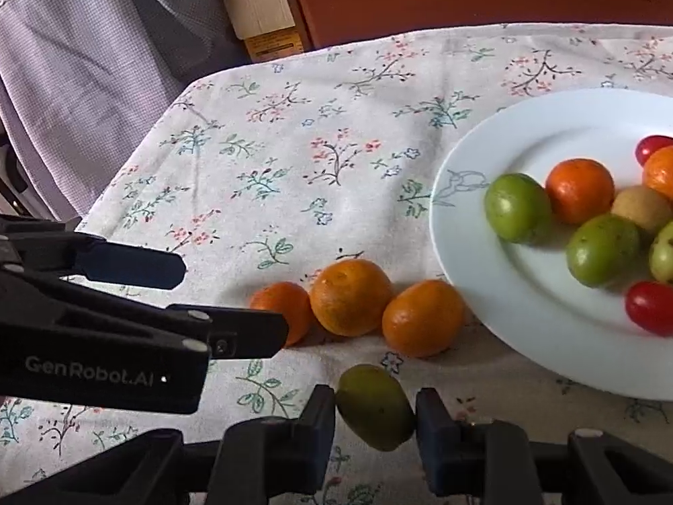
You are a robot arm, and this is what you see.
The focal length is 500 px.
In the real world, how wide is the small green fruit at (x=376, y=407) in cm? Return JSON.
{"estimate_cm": 2.7}
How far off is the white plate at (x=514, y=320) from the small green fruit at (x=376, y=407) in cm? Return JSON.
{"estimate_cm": 7.8}
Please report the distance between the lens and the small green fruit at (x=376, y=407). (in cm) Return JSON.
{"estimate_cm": 13.7}
